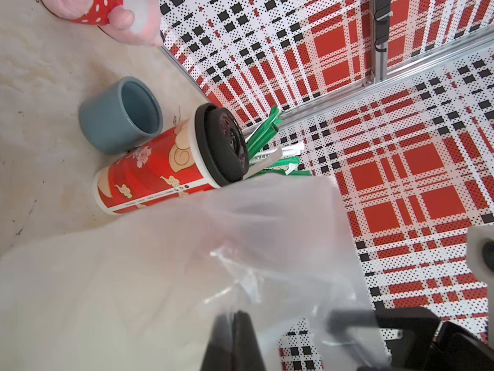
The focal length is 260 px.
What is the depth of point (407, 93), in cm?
75.4
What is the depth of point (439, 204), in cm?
64.7
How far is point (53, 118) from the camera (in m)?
0.30
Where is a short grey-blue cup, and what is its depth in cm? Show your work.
Pixel: (119, 114)
Endpoints: (87, 138), (154, 97)
Size in pixels = √((154 - 87)² + (138 - 97)²) = 79 px
True size ≈ 9.9 cm
Distance = focal length × true size / size in pixels = 260 × 9.9 / 79 = 32.6 cm
